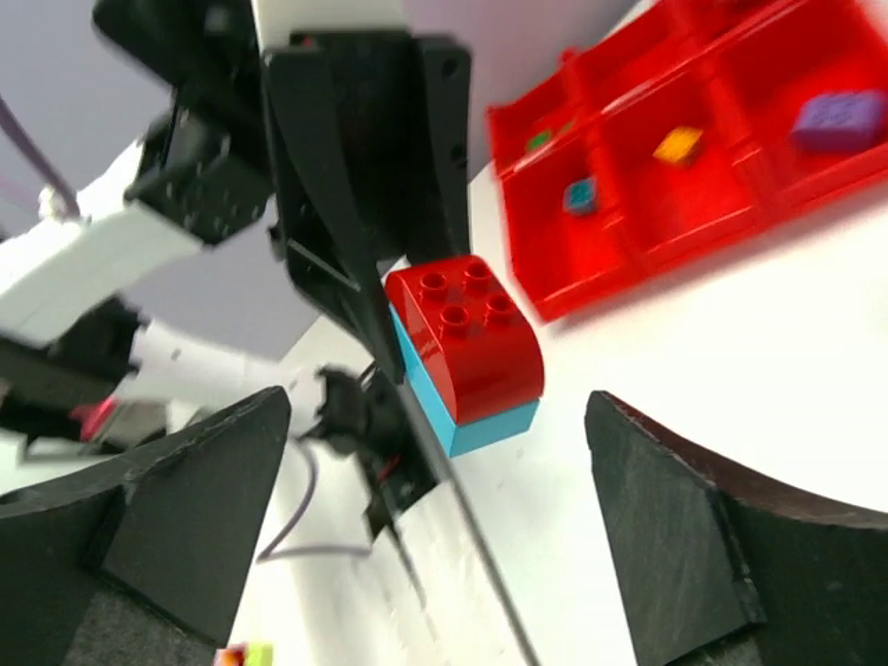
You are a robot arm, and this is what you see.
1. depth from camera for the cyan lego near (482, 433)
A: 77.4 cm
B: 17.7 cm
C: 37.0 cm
B
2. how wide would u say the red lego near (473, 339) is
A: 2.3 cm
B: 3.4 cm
B
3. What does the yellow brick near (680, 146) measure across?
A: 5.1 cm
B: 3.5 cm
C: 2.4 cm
B
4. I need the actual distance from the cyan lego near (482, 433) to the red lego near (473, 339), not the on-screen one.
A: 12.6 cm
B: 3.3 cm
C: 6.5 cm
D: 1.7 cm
B
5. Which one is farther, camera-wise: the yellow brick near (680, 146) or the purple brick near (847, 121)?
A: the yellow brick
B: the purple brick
A
